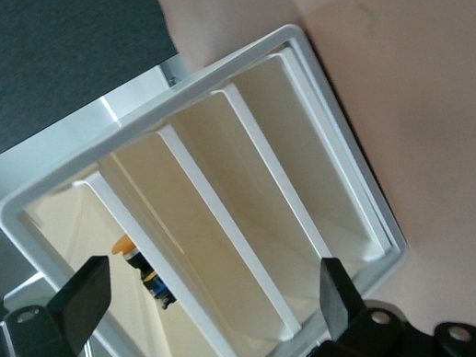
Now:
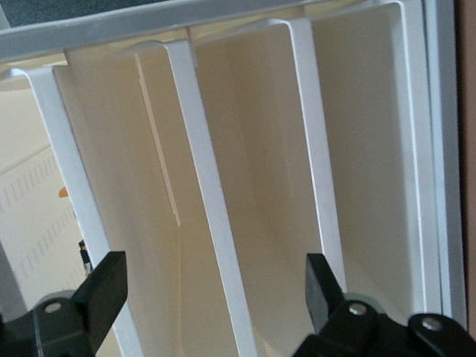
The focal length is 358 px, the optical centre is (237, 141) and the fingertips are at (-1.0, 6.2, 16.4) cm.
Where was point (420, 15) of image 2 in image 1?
[294, 57]
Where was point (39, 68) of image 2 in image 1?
[91, 175]
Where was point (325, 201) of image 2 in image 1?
[287, 189]
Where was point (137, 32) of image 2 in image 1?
[139, 133]
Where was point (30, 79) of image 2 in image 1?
[89, 184]
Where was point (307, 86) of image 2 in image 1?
[248, 122]
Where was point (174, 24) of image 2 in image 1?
[160, 119]
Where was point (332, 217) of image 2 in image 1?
[297, 199]
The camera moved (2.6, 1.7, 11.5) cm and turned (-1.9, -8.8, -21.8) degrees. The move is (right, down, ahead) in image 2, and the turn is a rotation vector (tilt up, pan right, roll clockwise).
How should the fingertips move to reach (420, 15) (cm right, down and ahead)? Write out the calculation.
Same point in image 1: (294, 57)
Lens distortion: small
With the camera's turn undone = (294, 57) rotated by (1.9, 8.8, 21.8) degrees = (383, 80)
Parallax in y = 80 - 15 = 65 px
Pixels from centre = 80 - 141 = -61 px
Depth = (focal length * move down - pixels from centre * move ahead) / parallax = (358 * 1.7 - (-61) * 11.5) / 65 = (608.6 - (-701.5)) / 65 = 1310.1 / 65 = 20.2 cm
Right of the camera = (x - centre x) * depth / focal length = (420 - 237) * 20.2 / 358 = 10.3 cm
Down from the camera = (y - centre y) * depth / focal length = (15 - 141) * 20.2 / 358 = -7.1 cm
Offset = (right, down, depth) - fingertips = (10.3, -7.1, 20.2) - (-1.0, 6.2, 16.4) = (11.3, -13.3, 3.8) cm
Is that point where the fingertips would close? no
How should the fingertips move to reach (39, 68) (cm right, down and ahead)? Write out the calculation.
Same point in image 1: (91, 175)
Lens distortion: small
With the camera's turn undone = (91, 175) rotated by (1.9, 8.8, 21.8) degrees = (151, 118)
Parallax in x = 151 - 39 = 112 px
Pixels from centre = 151 - 237 = -86 px
Depth = (focal length * move right - pixels from centre * move ahead) / parallax = (358 * 2.6 - (-86) * 11.5) / 112 = (930.8 - (-989)) / 112 = 1919.8 / 112 = 17.1 cm
Right of the camera = (x - centre x) * depth / focal length = (39 - 237) * 17.1 / 358 = -9.5 cm
Down from the camera = (y - centre y) * depth / focal length = (68 - 141) * 17.1 / 358 = -3.5 cm
Offset = (right, down, depth) - fingertips = (-9.5, -3.5, 17.1) - (-1.0, 6.2, 16.4) = (-8.5, -9.7, 0.7) cm
Is that point where the fingertips would close? no
